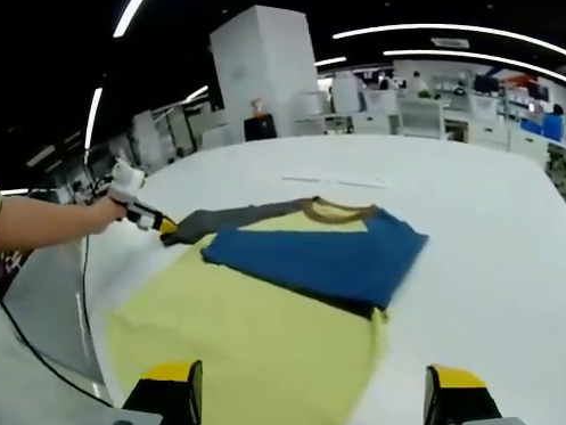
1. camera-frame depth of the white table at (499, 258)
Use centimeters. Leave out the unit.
20.9
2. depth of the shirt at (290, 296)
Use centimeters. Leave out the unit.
25.3
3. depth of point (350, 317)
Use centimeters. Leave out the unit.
20.8
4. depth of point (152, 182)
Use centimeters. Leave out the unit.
122.6
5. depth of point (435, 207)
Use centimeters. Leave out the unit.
33.7
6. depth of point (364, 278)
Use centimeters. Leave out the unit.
24.3
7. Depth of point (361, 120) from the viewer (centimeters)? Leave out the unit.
223.2
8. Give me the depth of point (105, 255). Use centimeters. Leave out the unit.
53.1
